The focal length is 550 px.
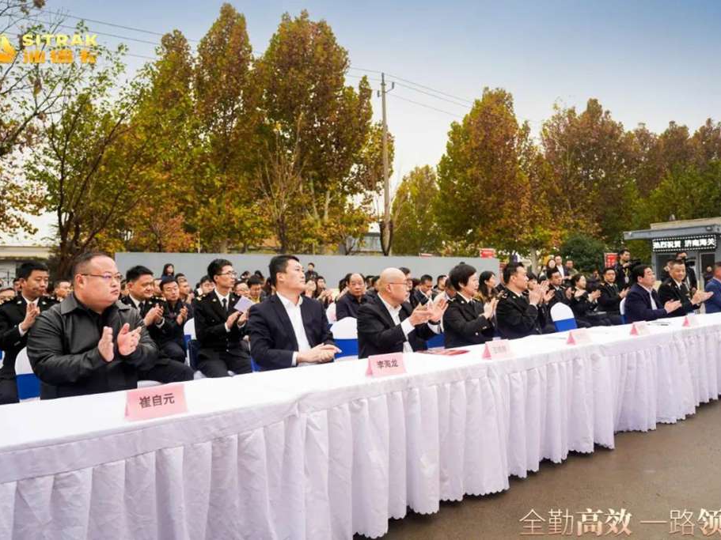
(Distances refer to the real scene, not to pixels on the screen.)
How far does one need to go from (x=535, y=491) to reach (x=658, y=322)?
8.80 feet

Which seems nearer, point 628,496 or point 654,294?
point 628,496

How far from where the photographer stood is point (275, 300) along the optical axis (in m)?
3.49

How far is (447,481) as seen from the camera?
2878 mm

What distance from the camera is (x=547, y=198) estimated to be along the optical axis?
29608 millimetres

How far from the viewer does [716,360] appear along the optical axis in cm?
517

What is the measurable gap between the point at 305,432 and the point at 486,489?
4.06 ft

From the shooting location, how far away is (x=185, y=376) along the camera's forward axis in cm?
398

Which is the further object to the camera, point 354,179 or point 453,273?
point 354,179

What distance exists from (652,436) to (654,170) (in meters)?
37.4

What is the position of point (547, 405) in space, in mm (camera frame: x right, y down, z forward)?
(1161, 846, 3436)

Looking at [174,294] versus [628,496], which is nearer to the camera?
[628,496]

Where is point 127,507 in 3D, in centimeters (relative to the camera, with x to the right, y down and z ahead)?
(-79, 80, 184)

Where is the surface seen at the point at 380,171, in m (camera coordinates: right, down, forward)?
(0.78, -3.91, 21.75)

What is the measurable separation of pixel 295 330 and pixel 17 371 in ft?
6.20

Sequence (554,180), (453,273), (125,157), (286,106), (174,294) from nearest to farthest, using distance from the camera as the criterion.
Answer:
(453,273), (174,294), (125,157), (286,106), (554,180)

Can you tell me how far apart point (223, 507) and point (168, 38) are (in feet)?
79.3

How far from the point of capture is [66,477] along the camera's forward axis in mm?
1674

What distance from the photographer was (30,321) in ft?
11.7

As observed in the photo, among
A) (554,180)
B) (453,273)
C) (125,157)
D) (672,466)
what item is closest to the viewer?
(672,466)

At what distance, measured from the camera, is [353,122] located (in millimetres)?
22232

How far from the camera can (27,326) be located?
11.9 feet

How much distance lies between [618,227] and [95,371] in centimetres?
3400
